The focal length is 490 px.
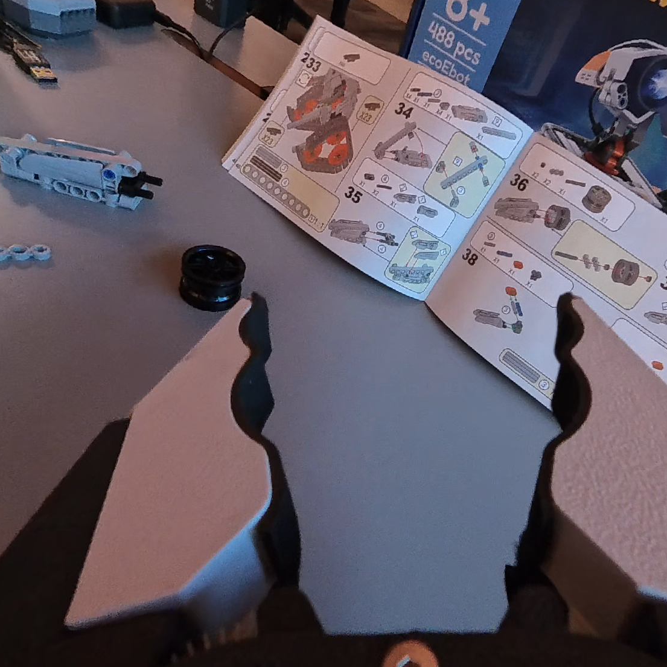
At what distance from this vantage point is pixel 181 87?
44.6 centimetres

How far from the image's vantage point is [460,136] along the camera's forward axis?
275 millimetres

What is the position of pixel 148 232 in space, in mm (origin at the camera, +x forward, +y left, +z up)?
(300, 99, 57)

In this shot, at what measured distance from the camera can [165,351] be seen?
0.242 m

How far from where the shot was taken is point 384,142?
29.9 centimetres

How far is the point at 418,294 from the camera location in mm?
315

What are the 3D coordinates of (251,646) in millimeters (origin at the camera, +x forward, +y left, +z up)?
(55, 8, -34)

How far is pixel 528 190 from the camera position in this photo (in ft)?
0.886

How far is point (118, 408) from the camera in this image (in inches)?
8.49

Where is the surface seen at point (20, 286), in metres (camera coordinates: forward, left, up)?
(0.250, 0.136, 0.021)

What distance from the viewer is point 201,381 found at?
10.4cm

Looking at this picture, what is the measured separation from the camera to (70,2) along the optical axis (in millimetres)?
421
